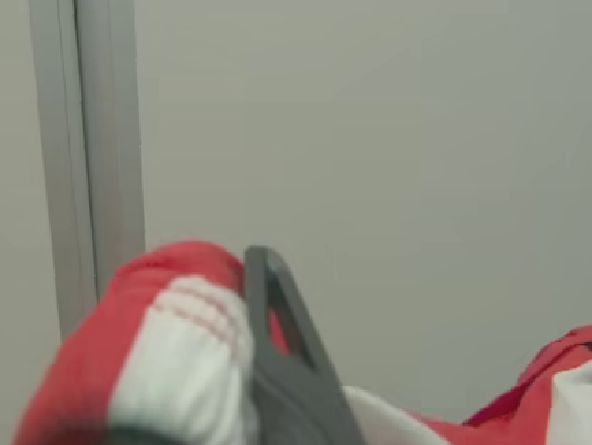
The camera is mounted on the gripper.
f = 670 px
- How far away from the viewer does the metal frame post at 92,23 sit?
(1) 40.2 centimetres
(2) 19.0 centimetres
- 1
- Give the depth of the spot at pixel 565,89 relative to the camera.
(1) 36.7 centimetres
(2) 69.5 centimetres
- 2
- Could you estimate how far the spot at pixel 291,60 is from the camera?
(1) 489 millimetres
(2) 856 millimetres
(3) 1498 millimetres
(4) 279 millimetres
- 1
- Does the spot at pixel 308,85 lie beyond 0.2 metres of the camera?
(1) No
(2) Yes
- 2
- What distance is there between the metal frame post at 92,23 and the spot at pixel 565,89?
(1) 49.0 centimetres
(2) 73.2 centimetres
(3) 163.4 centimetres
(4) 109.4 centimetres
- 1
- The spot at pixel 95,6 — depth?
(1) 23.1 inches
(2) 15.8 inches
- 2
